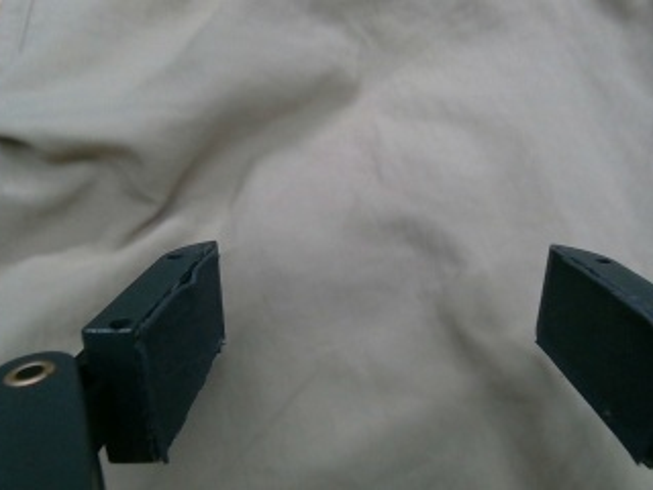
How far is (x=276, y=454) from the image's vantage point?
102 millimetres

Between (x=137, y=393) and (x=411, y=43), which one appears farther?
(x=411, y=43)

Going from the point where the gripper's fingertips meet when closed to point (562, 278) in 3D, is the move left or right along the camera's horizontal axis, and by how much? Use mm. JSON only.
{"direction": "right", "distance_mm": 33}

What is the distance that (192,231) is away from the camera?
112mm

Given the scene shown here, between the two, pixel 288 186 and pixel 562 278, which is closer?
pixel 562 278

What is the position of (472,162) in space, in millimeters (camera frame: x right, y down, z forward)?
(46, -26, 138)

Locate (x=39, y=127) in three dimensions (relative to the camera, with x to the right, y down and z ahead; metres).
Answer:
(-0.073, -0.030, 0.113)

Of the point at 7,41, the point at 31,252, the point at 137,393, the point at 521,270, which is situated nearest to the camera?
the point at 137,393

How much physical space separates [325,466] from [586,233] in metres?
0.10

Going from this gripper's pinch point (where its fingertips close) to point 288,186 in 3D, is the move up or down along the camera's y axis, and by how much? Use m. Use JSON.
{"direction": "up", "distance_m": 0.024}

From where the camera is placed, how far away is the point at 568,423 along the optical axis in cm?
9.6

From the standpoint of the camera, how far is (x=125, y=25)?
0.16 m

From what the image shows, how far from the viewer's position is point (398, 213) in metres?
0.13

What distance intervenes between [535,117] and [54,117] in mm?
147

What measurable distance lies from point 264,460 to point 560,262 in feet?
0.25

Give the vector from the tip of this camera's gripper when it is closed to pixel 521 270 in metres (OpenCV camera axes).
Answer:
(0.042, 0.001, 0.011)

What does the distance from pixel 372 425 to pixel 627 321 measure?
0.06 meters

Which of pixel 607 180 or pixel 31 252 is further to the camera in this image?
pixel 607 180

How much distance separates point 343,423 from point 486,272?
56 millimetres

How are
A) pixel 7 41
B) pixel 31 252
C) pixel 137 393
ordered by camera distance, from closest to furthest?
pixel 137 393
pixel 31 252
pixel 7 41

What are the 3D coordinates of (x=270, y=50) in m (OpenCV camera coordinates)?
(-0.019, -0.066, 0.148)

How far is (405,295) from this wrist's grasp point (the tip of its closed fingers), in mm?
14

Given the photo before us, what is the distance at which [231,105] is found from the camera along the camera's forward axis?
13.5cm

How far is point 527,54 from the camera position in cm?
16.1

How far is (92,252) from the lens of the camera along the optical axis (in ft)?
0.34

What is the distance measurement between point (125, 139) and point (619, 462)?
0.434 ft

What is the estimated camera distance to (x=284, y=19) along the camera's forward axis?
0.16 meters
